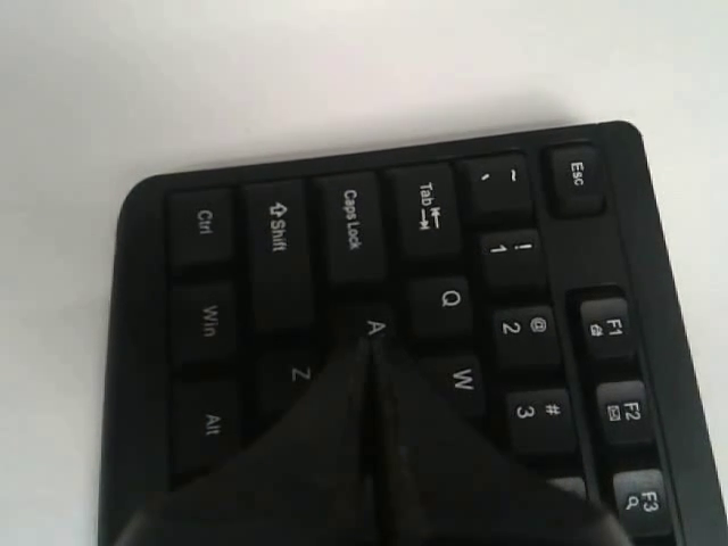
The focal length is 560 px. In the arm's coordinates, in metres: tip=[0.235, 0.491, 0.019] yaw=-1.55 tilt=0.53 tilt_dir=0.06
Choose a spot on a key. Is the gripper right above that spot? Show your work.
Key: pixel (375, 324)
Where the gripper would land: (368, 396)
Offset right in the image ≈ 0.001 m
Offset up in the image ≈ 0.019 m
Image right, in the arm's axes = (cos(yaw), sin(yaw)) = (cos(-1.55), sin(-1.55)) = (0.021, -1.000)
Image up, in the arm's axes = (-sin(yaw), cos(yaw)) = (1.000, 0.021)
Move = offset right · image right + offset up · image up = 0.001 · (0.021, -1.000) + 0.019 · (1.000, 0.021) = (0.019, -0.001) m
Goal = tip + move = (0.235, 0.491) + (0.019, -0.001) = (0.254, 0.490) m
Distance to move = √(0.019² + (-0.001)²) = 0.019 m
Lined up (within 0.02 m)? 0.019 < 0.02, so yes
